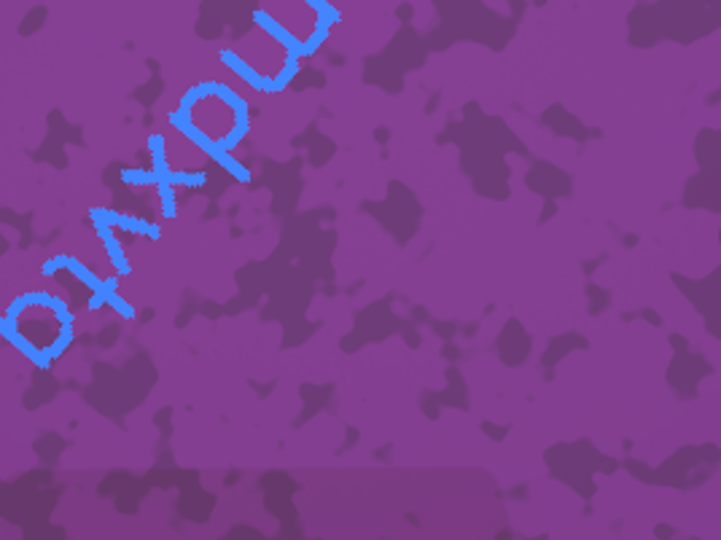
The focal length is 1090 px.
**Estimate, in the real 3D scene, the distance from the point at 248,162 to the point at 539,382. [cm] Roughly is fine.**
5 centimeters

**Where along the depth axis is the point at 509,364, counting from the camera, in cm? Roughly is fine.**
16 centimeters

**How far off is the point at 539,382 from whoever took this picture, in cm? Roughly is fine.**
16 centimeters

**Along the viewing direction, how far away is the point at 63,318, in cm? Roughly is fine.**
16 centimeters

